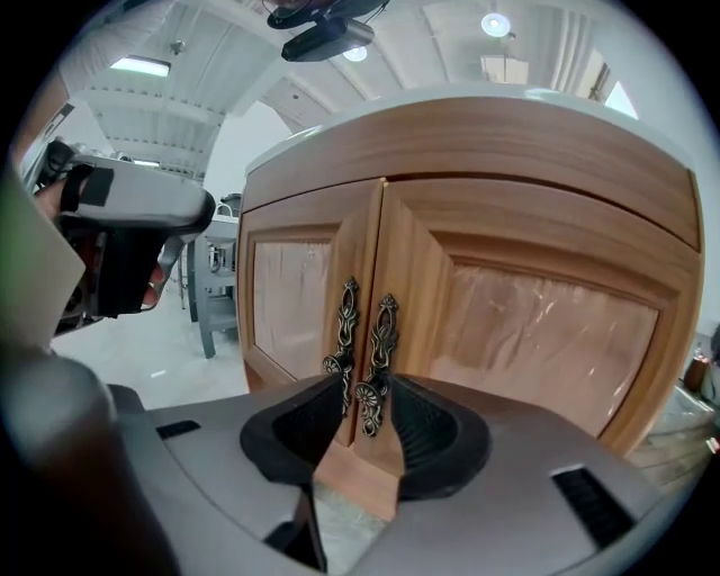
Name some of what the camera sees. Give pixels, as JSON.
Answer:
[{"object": "cabinet", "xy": [474, 224]}]

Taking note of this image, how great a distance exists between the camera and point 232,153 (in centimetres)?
185.4

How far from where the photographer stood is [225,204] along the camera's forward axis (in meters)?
1.810

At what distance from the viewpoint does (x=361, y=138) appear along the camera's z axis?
13.0cm

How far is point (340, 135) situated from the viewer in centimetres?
14.1

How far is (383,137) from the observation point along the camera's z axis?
0.392 feet
